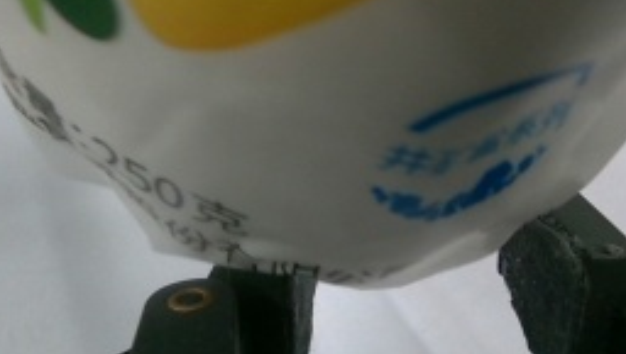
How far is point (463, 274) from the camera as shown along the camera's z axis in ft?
0.514

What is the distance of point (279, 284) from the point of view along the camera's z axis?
0.071 metres

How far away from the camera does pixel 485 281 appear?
0.504ft

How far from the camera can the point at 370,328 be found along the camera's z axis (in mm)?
149

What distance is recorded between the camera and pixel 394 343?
5.69 inches

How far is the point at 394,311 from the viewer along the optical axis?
0.151 m

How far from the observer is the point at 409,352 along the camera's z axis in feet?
0.465

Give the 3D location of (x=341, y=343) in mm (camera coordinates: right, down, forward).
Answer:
(8, 46, 147)

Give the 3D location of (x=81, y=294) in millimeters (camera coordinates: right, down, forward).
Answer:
(-72, 37, 174)

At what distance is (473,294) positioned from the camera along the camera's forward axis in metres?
0.151

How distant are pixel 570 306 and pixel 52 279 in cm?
16.4

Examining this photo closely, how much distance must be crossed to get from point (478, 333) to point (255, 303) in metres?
0.093

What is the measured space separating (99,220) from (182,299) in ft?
0.465

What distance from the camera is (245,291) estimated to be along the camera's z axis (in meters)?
0.071

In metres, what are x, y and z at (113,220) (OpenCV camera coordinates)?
(-0.070, 0.016, 0.195)

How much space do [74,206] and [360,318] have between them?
0.384ft
